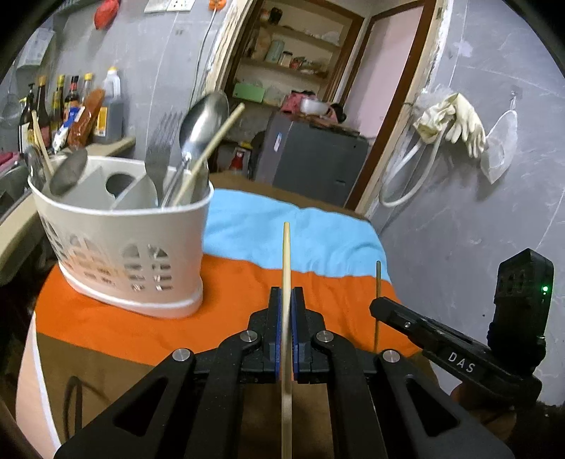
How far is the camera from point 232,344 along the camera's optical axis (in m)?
0.074

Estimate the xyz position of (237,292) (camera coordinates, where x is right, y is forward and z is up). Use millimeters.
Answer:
(-52, 236, -60)

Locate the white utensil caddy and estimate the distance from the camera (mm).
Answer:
(141, 247), 122 mm

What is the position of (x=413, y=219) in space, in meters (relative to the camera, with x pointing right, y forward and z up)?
(0.517, 0.751, 0.076)

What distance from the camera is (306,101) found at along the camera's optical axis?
3.786 ft

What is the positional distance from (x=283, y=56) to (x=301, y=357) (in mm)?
2053

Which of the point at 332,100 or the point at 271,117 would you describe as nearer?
the point at 271,117

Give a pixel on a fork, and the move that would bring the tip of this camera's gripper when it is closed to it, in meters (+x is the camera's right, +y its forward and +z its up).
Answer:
[157,159], offset (-0.102, 0.015, 0.099)

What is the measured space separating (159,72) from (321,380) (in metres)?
0.777

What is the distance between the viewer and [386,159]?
0.759m

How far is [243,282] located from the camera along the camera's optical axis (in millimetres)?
250

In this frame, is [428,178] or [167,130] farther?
[428,178]

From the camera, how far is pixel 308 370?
0.219 ft

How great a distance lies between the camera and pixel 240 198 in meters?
0.355

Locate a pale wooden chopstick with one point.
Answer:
(287, 254)

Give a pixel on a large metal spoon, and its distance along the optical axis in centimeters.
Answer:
[199, 123], 13.1 centimeters

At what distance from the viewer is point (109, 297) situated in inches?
5.95

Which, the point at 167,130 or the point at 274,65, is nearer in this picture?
the point at 167,130

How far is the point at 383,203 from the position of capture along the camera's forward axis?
0.736 meters

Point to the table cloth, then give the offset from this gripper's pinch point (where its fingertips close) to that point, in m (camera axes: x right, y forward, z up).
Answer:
(247,289), offset (-0.042, 0.113, -0.024)

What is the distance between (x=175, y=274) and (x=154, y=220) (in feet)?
0.190

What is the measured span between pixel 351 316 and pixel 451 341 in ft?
0.573
